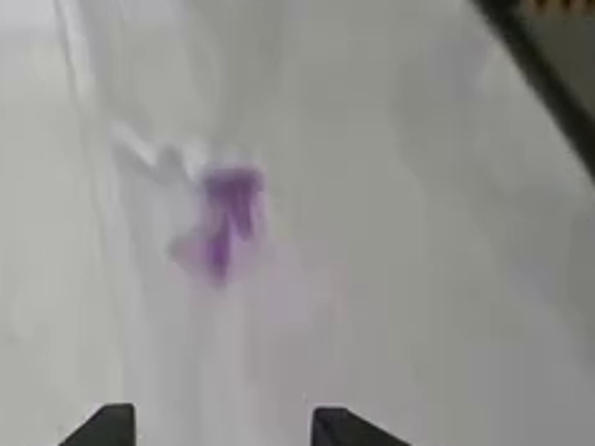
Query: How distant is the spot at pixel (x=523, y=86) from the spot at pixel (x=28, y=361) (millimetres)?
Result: Approx. 266 mm.
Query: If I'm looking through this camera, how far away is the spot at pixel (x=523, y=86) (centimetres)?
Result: Approx. 40.9 cm.
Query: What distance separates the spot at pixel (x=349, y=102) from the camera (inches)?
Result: Approx. 14.8 in.
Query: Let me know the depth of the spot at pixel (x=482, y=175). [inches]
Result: Approx. 14.3 in.
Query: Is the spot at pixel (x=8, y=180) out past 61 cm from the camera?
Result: No.
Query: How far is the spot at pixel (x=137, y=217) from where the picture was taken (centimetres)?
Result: Approx. 30.6 cm.
